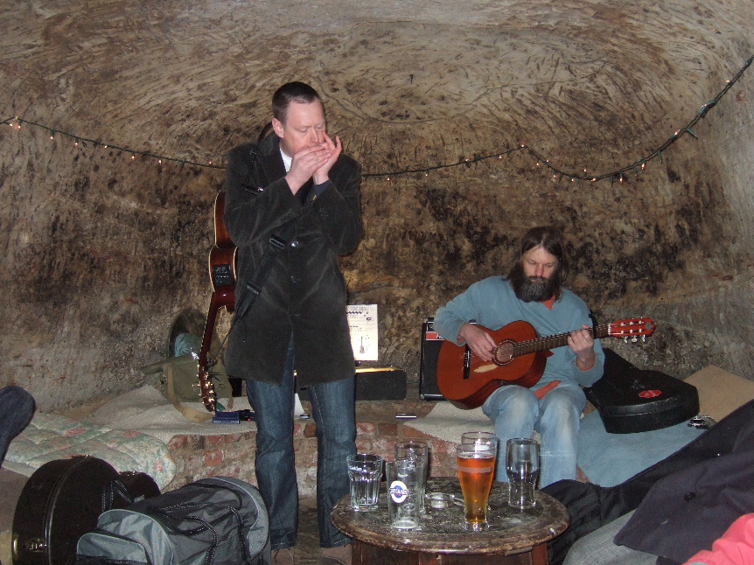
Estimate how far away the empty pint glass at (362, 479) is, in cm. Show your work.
Endpoints: (364, 454), (364, 511)
Actual size ≈ 14.0 cm
Apparent size = 511 − 454 = 57 px
Focal length ≈ 720 px
Depth = focal length × actual size / apparent size = 720 × 14.0 / 57 = 176.8 cm
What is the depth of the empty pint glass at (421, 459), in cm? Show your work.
Endpoints: (421, 441), (421, 515)
Actual size ≈ 17.6 cm
Apparent size = 515 − 441 = 74 px
Depth = focal length × actual size / apparent size = 720 × 17.6 / 74 = 171.2 cm
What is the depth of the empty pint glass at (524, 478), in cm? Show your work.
Endpoints: (522, 438), (522, 509)
Actual size ≈ 18.0 cm
Apparent size = 509 − 438 = 71 px
Depth = focal length × actual size / apparent size = 720 × 18.0 / 71 = 182.5 cm
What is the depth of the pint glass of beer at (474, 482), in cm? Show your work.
Endpoints: (476, 445), (476, 531)
Actual size ≈ 19.6 cm
Apparent size = 531 − 445 = 86 px
Depth = focal length × actual size / apparent size = 720 × 19.6 / 86 = 164.1 cm
